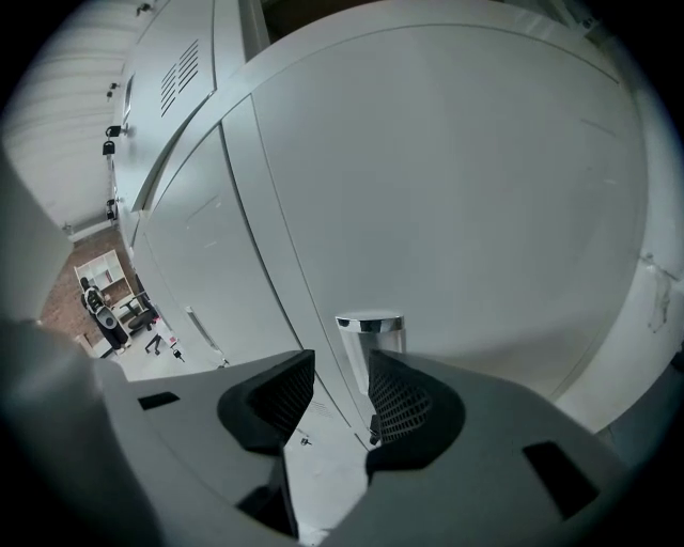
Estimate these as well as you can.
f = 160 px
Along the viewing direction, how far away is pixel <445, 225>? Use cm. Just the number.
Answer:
6.6
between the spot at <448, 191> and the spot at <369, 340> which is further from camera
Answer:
spot at <369, 340>
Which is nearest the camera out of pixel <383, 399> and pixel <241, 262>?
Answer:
pixel <383, 399>
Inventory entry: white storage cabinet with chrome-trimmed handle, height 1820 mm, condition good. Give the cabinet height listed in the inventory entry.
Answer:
1820 mm
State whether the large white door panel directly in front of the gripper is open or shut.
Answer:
Shut
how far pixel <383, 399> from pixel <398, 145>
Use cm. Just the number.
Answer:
13.3
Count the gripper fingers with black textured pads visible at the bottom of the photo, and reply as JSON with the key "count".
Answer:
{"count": 2}
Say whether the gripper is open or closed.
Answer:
The gripper is open.
